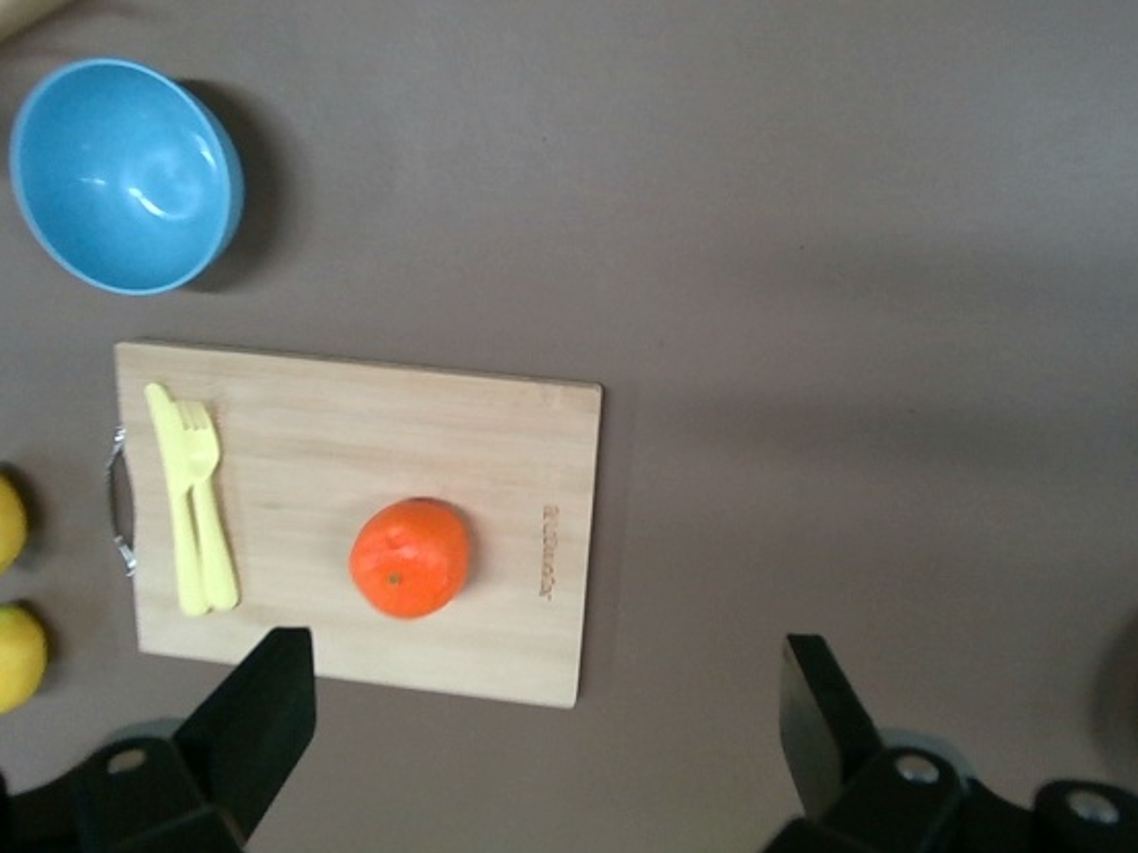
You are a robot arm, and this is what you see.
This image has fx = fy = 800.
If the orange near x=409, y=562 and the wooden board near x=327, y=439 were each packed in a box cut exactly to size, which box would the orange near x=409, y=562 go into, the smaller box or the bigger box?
the smaller box

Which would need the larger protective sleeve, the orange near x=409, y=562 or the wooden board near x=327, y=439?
the wooden board

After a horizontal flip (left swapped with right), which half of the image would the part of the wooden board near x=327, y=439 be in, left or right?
right

